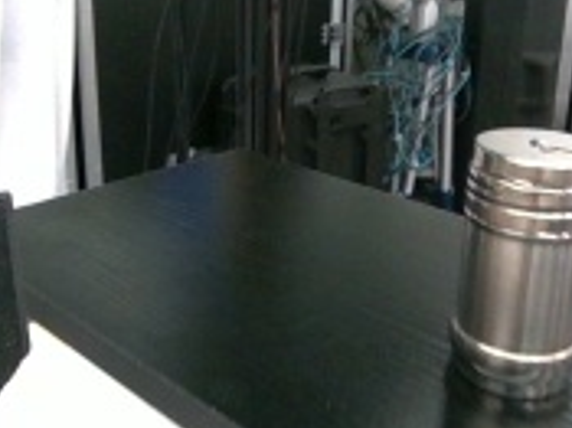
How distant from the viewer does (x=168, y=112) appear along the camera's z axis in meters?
2.195

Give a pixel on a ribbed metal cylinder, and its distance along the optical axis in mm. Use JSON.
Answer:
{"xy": [527, 266], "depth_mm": 212}

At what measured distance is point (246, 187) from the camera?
411mm

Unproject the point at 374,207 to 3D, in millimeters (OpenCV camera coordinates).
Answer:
(48, -4, 386)

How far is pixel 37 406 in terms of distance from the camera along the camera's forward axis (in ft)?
1.871

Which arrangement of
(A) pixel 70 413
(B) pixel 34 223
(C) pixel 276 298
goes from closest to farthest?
(C) pixel 276 298 → (B) pixel 34 223 → (A) pixel 70 413

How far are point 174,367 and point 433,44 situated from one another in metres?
2.315

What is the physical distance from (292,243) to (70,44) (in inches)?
65.52

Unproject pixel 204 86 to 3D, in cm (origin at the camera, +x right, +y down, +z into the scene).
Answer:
(-25.7, -40.6, 223.6)

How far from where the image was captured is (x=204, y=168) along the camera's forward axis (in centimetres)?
44.3

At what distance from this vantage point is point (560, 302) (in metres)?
0.215

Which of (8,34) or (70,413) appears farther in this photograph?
(8,34)

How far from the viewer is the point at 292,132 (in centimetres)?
204.7

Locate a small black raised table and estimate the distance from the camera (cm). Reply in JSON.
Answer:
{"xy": [263, 276], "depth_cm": 30.7}

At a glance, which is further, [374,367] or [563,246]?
[374,367]

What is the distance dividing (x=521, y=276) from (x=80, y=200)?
250 mm

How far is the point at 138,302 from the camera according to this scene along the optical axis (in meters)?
0.282

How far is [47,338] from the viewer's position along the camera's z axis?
2.164 ft

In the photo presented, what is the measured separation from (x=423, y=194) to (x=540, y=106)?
53.7 cm
